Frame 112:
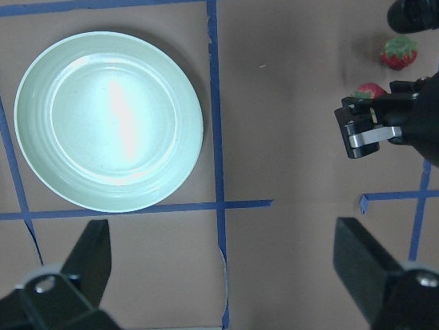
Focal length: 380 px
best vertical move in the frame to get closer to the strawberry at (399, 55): up
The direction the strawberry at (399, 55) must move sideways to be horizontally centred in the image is left.
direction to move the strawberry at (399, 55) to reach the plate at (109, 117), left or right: left
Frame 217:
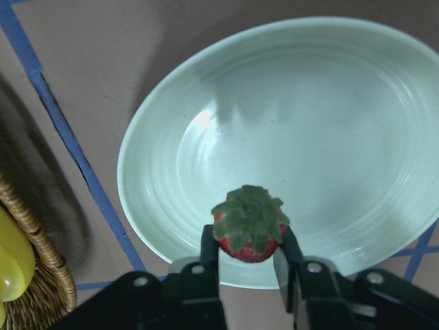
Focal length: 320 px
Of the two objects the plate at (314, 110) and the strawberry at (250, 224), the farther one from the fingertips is the plate.
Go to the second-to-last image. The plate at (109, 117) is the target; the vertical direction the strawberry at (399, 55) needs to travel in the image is down.
